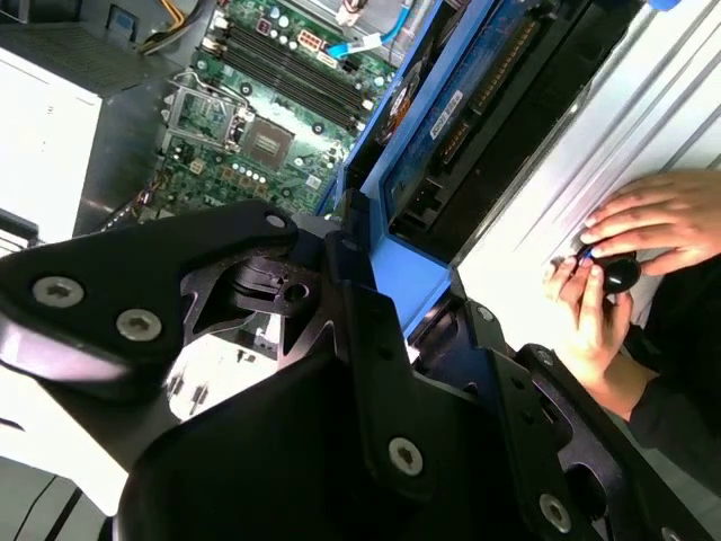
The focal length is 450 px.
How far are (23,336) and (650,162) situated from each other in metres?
0.541

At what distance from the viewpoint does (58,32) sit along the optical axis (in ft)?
1.101

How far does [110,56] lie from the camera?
0.347 metres

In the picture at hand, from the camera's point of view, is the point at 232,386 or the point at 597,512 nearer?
the point at 597,512

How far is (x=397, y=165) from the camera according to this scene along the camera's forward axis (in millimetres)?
166

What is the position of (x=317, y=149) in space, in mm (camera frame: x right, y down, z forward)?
(-41, -117, 440)

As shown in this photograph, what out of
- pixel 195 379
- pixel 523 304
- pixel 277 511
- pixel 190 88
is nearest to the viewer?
pixel 277 511

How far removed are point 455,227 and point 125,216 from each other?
1.285 ft

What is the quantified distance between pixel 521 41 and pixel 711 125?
0.450m

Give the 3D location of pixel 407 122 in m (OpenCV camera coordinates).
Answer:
(0.019, -0.056, 0.172)

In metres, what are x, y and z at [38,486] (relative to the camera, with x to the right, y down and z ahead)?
(-0.911, 0.620, 1.255)

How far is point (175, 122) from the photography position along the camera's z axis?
1.337 feet

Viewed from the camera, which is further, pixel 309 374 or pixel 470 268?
pixel 470 268

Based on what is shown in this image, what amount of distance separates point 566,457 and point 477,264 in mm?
432

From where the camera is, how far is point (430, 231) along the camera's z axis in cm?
14.0

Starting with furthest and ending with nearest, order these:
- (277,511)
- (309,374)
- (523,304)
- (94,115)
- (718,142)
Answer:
(523,304)
(718,142)
(94,115)
(309,374)
(277,511)

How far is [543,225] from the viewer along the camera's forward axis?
19.56 inches

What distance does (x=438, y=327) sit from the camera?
0.135 meters

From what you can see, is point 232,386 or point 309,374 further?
point 232,386

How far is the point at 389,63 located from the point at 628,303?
359 mm

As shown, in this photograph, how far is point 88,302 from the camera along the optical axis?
6.6cm

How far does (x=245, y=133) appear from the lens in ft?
1.419

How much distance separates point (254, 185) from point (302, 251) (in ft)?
1.204
